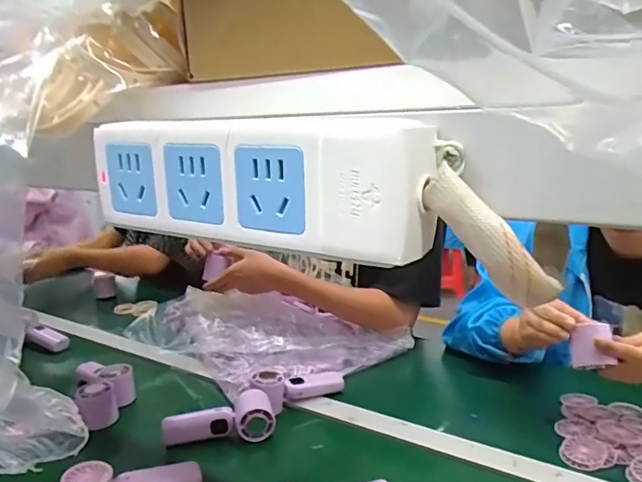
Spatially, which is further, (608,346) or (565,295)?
(565,295)

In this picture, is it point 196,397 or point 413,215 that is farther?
point 196,397

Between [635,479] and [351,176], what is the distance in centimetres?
66.3

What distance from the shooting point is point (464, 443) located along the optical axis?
0.701 metres

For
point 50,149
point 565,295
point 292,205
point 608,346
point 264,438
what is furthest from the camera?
point 565,295

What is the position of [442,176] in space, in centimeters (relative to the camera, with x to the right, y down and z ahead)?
(4.1, -2.2, 17.6)

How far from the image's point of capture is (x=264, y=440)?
0.754m

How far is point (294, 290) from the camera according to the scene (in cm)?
106.4

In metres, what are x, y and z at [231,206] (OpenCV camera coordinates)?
(-0.038, -0.014, 0.220)

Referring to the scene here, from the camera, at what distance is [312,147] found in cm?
19.2

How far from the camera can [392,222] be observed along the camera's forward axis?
0.589 feet

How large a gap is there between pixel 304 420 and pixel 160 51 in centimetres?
67.3

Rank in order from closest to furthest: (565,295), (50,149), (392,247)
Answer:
(392,247) → (50,149) → (565,295)

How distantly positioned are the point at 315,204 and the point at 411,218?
0.123 ft

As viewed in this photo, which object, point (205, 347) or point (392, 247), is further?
point (205, 347)

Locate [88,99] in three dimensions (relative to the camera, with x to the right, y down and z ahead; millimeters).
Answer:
(-120, -73, 268)

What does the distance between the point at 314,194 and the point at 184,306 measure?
37.79 inches

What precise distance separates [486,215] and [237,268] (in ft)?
2.861

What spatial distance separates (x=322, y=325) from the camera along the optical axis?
40.69 inches

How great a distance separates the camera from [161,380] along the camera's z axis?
3.463 feet

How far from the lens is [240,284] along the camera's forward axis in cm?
104.0

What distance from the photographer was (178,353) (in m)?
0.998

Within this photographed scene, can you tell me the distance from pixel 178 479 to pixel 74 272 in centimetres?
99.5
